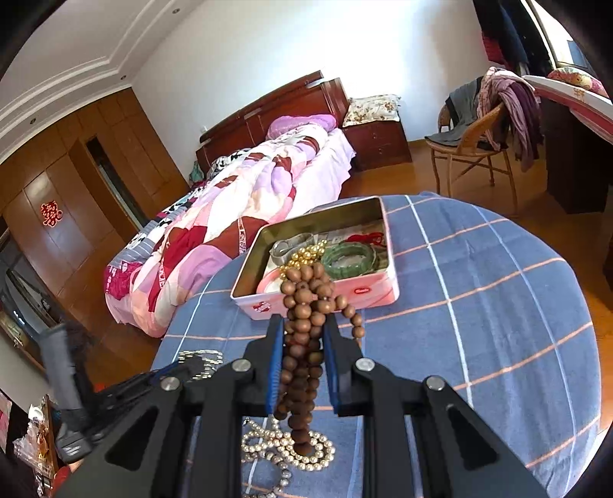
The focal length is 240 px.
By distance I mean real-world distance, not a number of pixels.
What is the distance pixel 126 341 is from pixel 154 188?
220.6 cm

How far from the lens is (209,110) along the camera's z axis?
93.88 inches

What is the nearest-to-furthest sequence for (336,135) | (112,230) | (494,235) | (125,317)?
1. (494,235)
2. (125,317)
3. (336,135)
4. (112,230)

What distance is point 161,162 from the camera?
293.3 cm

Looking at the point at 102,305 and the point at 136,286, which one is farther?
the point at 102,305

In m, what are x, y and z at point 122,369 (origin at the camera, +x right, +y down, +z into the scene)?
(-1.481, 0.900, 1.390)

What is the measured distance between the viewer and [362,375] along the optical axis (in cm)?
7.1

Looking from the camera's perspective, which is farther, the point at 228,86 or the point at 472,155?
the point at 228,86

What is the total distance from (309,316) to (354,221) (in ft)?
0.875

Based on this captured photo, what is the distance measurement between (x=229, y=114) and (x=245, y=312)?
290.2cm

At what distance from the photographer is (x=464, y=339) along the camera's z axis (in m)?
0.160

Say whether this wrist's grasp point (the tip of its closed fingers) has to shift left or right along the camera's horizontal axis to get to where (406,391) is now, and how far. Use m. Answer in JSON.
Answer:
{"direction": "right", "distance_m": 0.035}

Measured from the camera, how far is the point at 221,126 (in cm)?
241.2

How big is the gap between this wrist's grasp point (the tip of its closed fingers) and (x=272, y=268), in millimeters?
238

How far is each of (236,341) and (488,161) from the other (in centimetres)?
162.6

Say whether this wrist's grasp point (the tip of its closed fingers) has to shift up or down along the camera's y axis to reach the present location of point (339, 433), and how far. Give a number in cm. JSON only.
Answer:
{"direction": "down", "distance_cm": 10.5}

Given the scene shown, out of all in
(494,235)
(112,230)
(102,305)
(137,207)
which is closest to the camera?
(494,235)

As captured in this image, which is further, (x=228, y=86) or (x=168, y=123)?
(x=168, y=123)

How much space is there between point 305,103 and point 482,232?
2.244 metres

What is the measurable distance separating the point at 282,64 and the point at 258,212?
2.118m

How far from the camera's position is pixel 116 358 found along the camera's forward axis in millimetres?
1539

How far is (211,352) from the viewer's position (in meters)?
0.290

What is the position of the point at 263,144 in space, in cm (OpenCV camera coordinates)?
(-31.4, -102.0, 186.5)

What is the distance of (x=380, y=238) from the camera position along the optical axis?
0.279m

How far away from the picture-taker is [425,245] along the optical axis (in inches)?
10.36

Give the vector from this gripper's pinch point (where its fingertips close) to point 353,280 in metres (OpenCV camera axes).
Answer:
(0.051, -0.018, 0.091)

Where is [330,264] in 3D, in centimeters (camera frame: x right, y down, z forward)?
(3.9, 0.4, 29.3)
